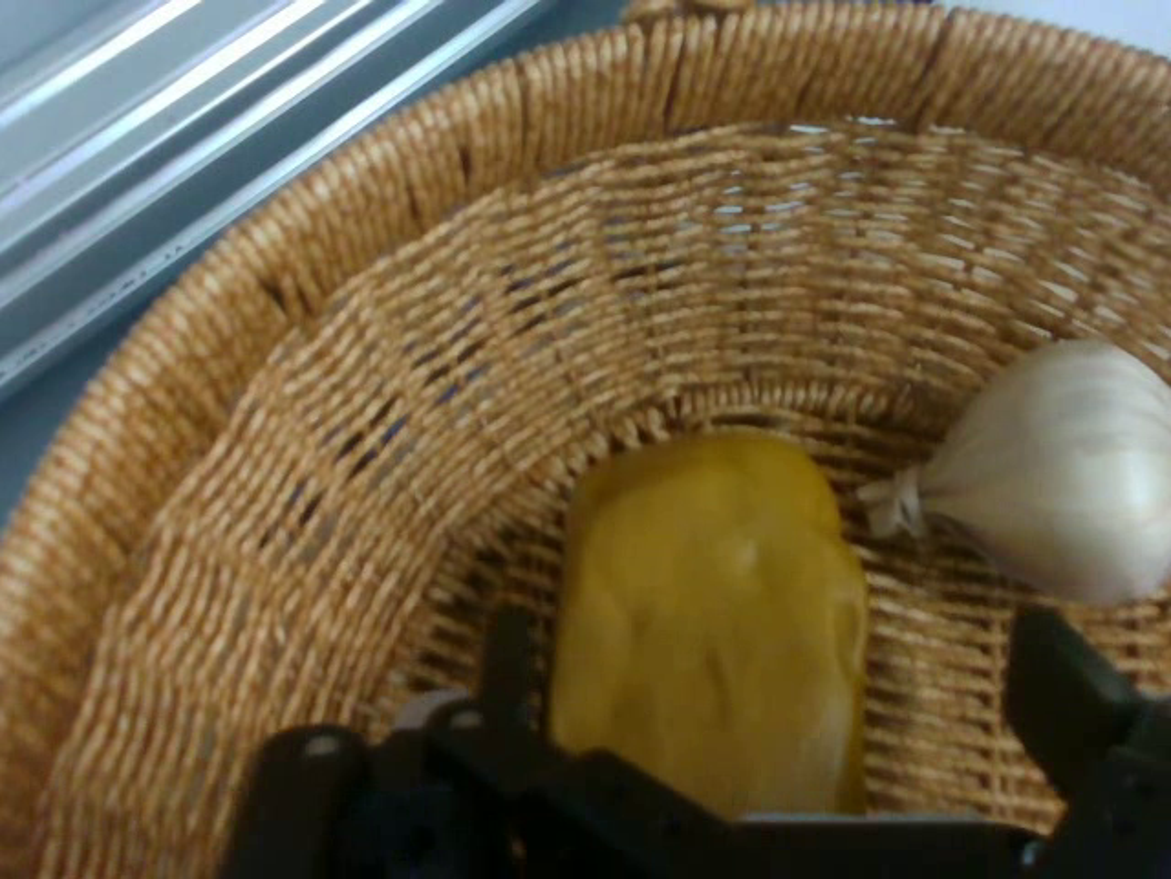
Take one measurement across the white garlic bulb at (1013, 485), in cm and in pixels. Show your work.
Actual size ≈ 4.1 cm
Opposite edges: (1013, 361), (1013, 577)
Size in the image = 577 - 361 = 216 px
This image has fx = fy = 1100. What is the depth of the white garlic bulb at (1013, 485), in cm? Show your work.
Depth = focal length × actual size / size in the image = 1100 × 4.1 / 216 = 20.9 cm
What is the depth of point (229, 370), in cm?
18.3
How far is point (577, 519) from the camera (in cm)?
19.4
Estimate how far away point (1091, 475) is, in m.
0.19
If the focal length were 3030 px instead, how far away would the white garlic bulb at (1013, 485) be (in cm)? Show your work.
Depth = focal length × actual size / size in the image = 3030 × 4.1 / 216 = 57.5 cm
